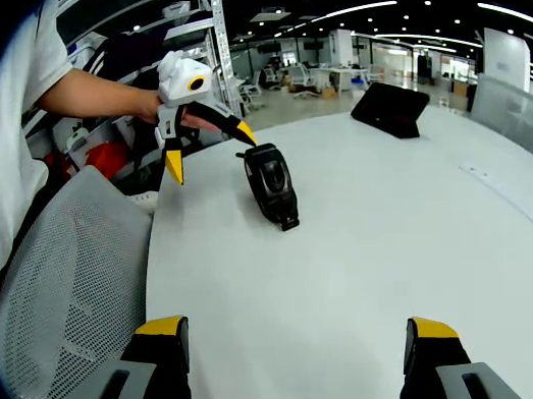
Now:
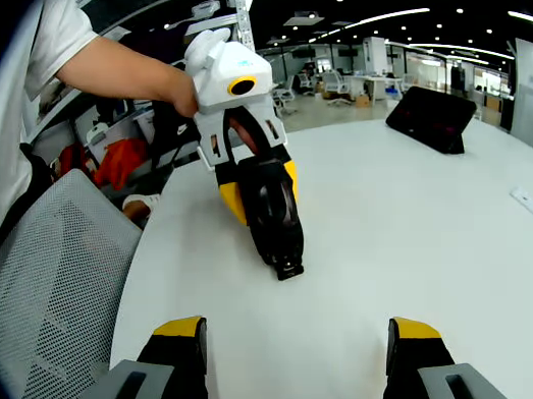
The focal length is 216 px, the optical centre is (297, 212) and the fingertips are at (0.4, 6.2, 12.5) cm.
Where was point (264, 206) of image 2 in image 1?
[271, 177]
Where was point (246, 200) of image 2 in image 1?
[252, 176]
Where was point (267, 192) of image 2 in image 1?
[273, 167]
